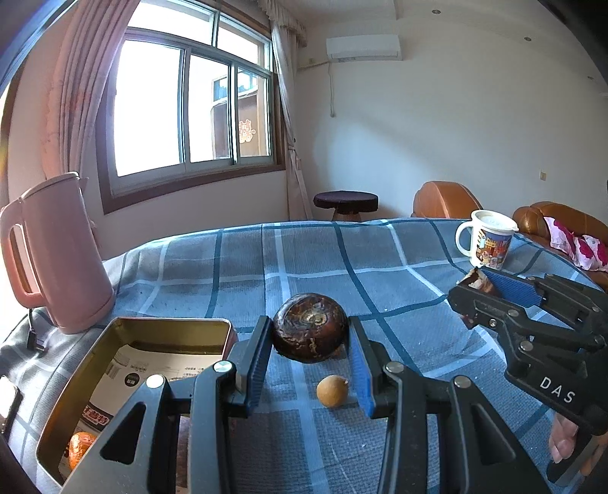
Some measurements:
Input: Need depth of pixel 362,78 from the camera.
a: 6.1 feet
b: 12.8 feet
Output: a
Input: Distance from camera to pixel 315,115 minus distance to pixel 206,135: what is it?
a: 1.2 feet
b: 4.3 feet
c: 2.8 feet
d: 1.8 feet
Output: c
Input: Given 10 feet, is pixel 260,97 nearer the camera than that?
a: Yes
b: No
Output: a
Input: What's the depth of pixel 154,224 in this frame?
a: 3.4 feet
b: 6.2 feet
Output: a
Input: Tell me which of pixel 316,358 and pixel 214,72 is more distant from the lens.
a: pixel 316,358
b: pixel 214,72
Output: b
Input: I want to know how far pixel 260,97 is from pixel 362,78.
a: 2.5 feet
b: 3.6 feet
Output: b
